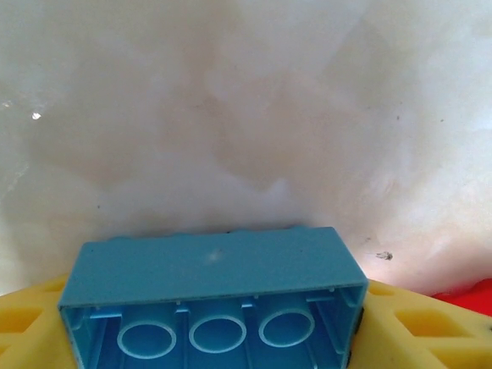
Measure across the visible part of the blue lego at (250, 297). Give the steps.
Actual size ≈ 6.5 cm
Edge pixels: (61, 297), (362, 297)
Size in the image = 362 - 61 = 301 px
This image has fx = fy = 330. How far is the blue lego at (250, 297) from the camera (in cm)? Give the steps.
Distance = focal length × actual size / size in the image = 330 × 6.5 / 301 = 7.1 cm
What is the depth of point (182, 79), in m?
0.071
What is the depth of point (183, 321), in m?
0.083
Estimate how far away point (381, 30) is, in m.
0.070
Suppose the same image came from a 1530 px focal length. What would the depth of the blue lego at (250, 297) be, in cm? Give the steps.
Distance = focal length × actual size / size in the image = 1530 × 6.5 / 301 = 33.0 cm
